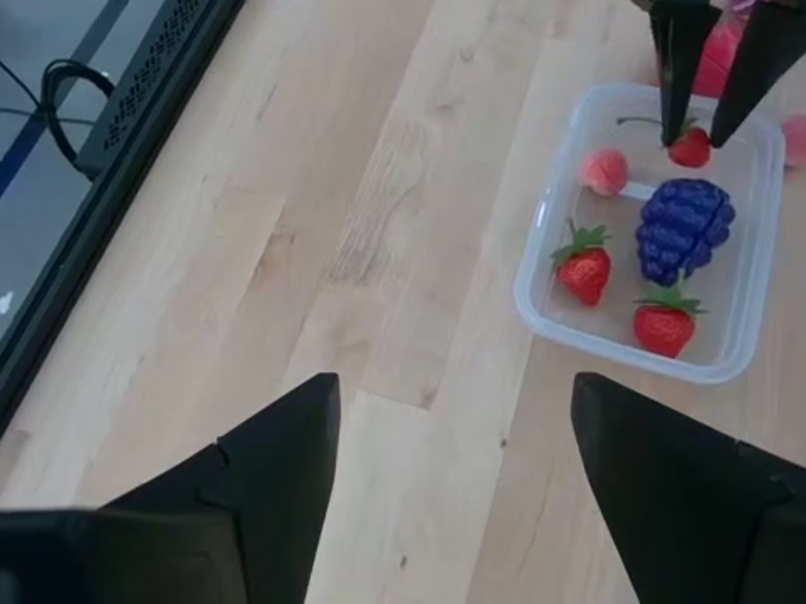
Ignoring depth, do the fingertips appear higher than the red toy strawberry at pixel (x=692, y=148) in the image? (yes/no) No
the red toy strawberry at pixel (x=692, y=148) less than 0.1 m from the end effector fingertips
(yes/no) No
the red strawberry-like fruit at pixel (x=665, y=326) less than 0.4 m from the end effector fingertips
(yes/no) Yes
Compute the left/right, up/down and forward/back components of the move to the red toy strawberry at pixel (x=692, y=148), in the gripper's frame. Right by 0.145 m / up by 0.037 m / forward by 0.214 m
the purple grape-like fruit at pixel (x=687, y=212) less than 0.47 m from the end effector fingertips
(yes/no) Yes
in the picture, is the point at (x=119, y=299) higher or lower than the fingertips Higher
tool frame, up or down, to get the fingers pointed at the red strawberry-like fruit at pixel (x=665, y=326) Down
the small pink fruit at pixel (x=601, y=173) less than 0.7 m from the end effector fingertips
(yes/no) Yes
